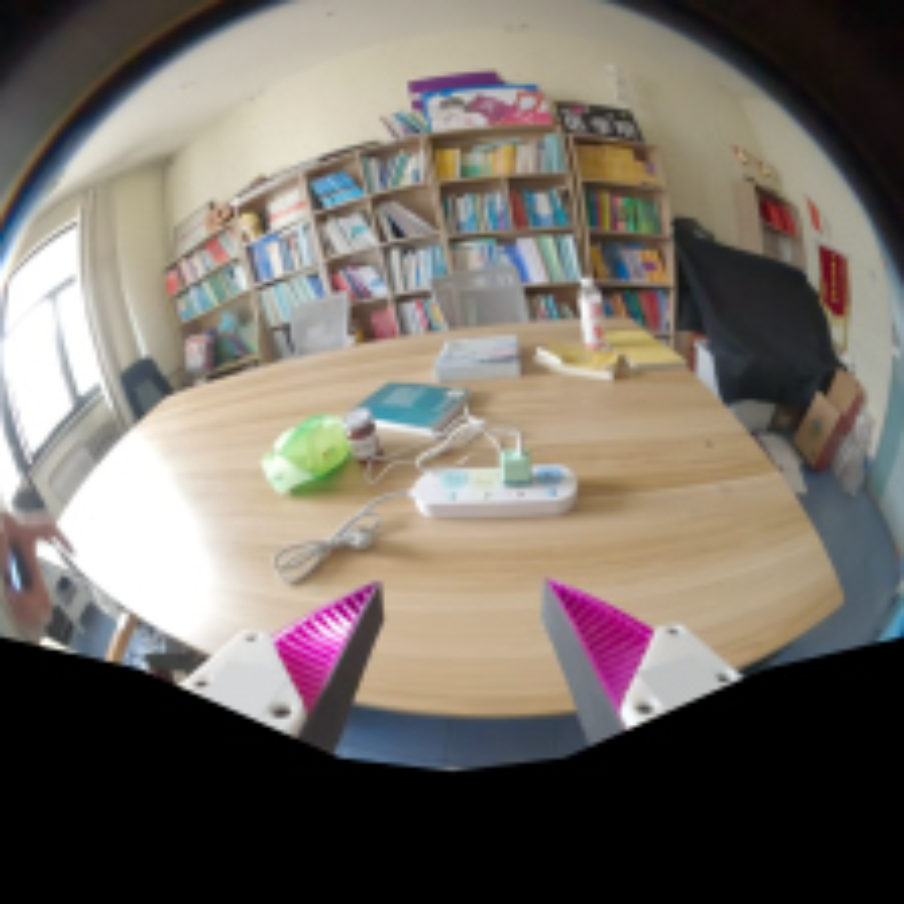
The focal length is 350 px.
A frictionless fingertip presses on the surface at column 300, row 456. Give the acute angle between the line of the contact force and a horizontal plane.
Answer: about 45°
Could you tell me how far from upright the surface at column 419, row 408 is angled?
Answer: about 89°
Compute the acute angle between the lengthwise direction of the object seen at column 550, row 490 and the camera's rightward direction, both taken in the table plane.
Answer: about 5°
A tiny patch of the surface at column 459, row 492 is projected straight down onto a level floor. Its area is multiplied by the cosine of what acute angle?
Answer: about 4°
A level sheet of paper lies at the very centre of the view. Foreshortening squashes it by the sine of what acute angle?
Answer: about 35°
